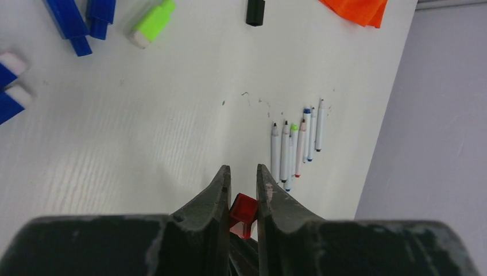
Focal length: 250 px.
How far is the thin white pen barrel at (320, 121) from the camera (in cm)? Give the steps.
Actual span ≈ 8.0 cm
Edge pixels: (318, 150), (322, 100)
Span in the image = √((322 − 318)² + (150 − 100)²) = 50 px
Distance = focal length × actual span ÷ span in the image = 250 × 8.0 ÷ 50 = 40.0 cm
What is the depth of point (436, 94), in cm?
62.0
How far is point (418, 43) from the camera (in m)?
0.659
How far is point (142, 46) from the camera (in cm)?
17.1
